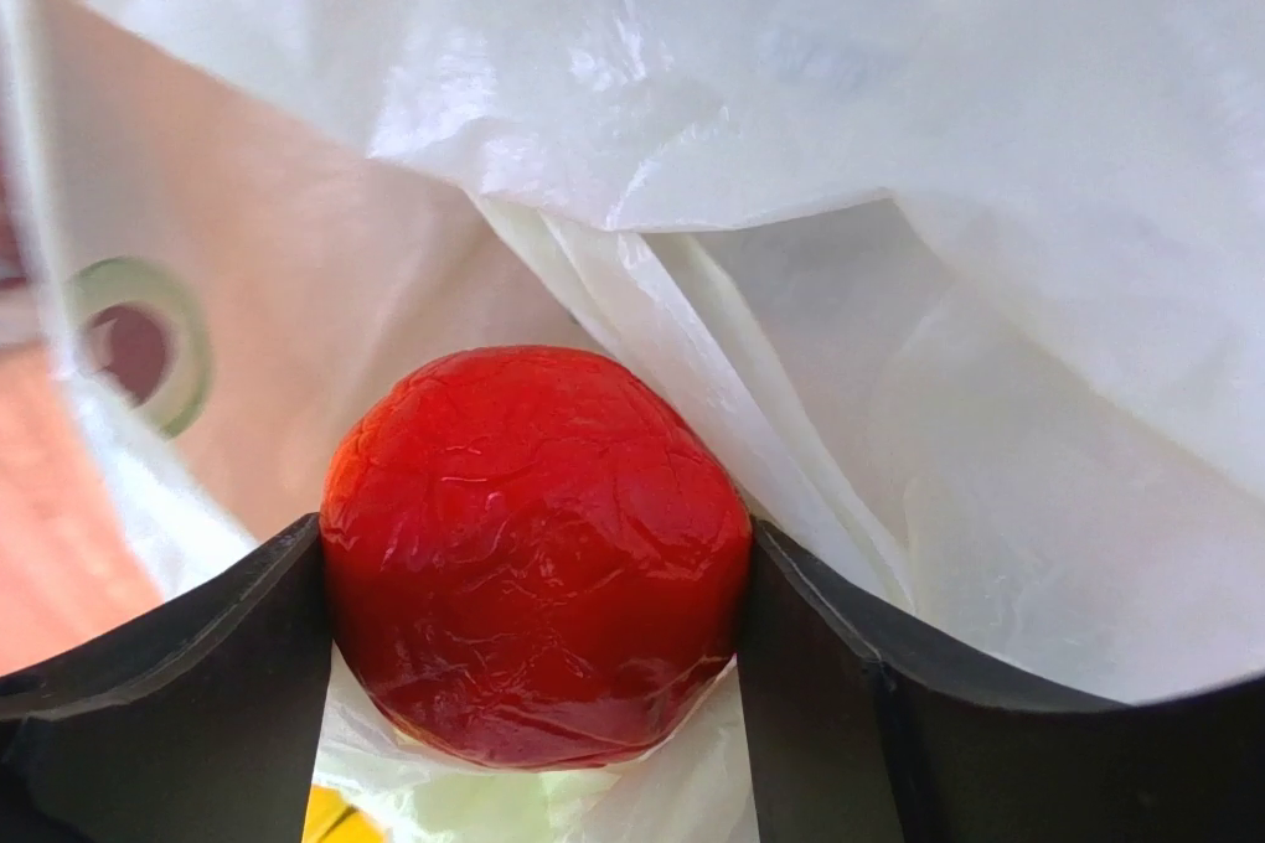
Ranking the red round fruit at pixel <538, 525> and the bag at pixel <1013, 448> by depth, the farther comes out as the bag.
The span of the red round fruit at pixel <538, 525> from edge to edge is 6.6 centimeters.
